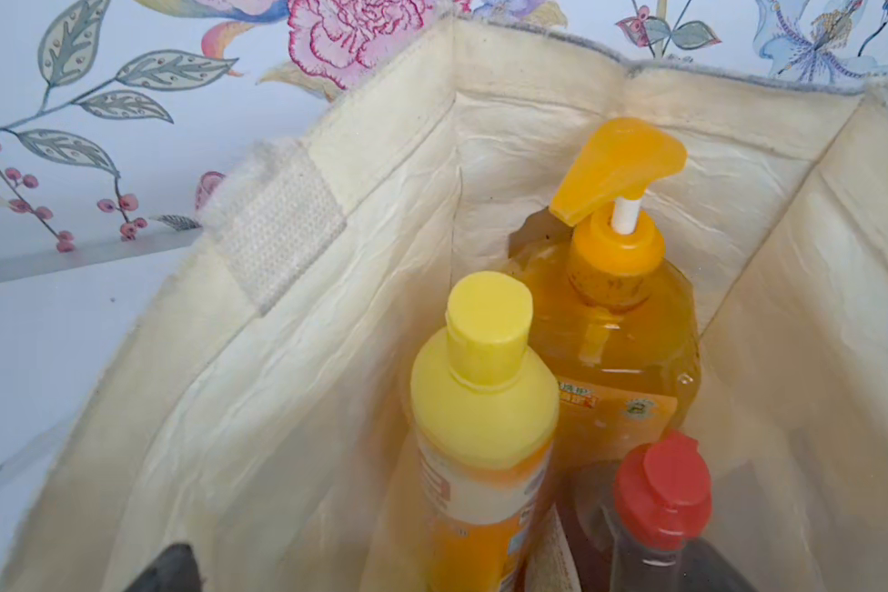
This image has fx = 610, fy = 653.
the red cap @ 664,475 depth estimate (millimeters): 191
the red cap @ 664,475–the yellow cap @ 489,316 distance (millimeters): 72
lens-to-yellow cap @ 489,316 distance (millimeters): 188
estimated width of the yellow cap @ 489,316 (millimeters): 25
